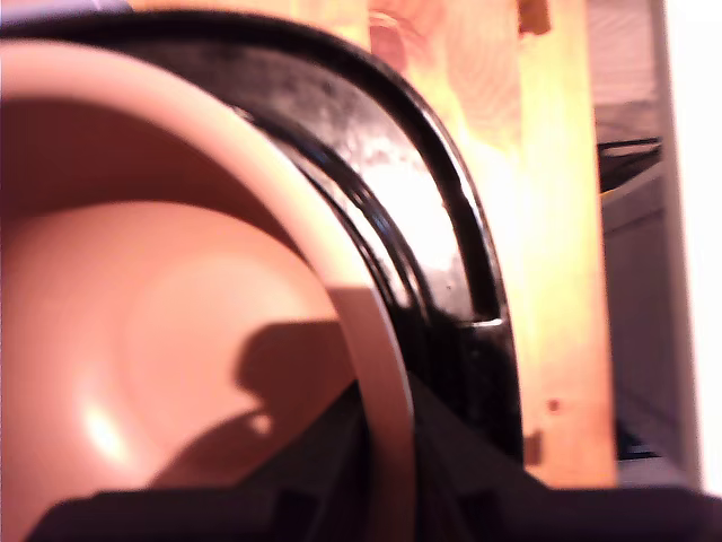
What's the camera depth reading for the spot at pixel (398, 421)? Use millimetres. No need to be exact. Digits only.
105

closest to cam between the spot at pixel (459, 468) and the spot at pixel (413, 417)?
spot at pixel (459, 468)

I'm checking: the spot at pixel (404, 410) further than 200 mm from the camera? (yes/no)
no

The spot at pixel (617, 494) or the spot at pixel (421, 436), farther from camera?
spot at pixel (421, 436)

How far is the spot at pixel (413, 417) to the spot at pixel (617, 494)? Use millimetres. No need to be exact. Digits only.
54

What distance separates the spot at pixel (355, 393) from the spot at pixel (404, 410)? Use millimetres. No need to be exact. Digits only.
15

